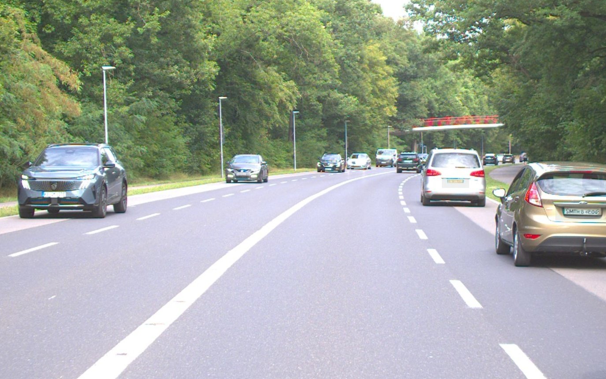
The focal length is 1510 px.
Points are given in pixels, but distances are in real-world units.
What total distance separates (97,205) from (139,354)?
22597 millimetres

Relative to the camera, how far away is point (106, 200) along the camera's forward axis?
34.0 meters

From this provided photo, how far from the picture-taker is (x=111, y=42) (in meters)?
70.5

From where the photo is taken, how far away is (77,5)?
72.5 m

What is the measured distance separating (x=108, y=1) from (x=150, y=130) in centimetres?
716

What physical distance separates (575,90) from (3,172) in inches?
1385

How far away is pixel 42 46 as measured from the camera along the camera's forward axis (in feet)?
201

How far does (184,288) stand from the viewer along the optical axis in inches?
673

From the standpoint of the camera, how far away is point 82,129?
71074mm

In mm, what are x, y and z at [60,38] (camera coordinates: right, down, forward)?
(-11987, -7382, 74425)

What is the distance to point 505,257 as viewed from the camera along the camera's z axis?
2285 cm

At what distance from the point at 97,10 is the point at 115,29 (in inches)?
57.3

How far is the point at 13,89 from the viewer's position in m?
54.3

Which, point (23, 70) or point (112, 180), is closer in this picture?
point (112, 180)

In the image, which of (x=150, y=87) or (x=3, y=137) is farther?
(x=150, y=87)

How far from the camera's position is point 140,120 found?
2960 inches

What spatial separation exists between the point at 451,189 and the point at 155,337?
3094 centimetres

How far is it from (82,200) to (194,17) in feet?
151

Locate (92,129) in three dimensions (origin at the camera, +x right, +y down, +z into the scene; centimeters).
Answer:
(-989, -279, 7101)

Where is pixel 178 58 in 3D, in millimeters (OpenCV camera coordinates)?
(-6576, -6895, 79789)

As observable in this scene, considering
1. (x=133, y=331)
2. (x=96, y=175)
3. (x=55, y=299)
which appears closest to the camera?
(x=133, y=331)

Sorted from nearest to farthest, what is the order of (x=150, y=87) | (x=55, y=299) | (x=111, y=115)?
1. (x=55, y=299)
2. (x=111, y=115)
3. (x=150, y=87)

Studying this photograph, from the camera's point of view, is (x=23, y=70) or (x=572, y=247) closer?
(x=572, y=247)
